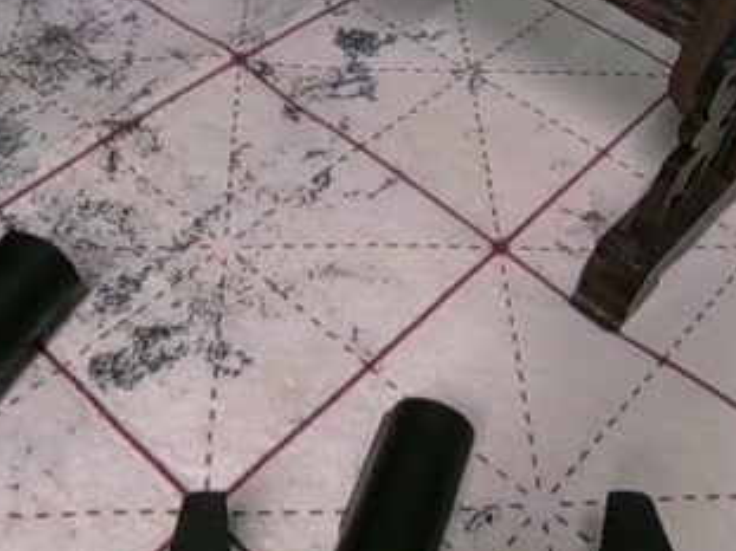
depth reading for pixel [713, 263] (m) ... 0.246
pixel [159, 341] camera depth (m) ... 0.221
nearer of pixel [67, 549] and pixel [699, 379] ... pixel [67, 549]
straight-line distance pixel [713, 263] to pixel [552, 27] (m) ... 0.104
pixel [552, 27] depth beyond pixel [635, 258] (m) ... 0.088
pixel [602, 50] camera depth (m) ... 0.300
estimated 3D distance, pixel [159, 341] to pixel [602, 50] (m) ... 0.172
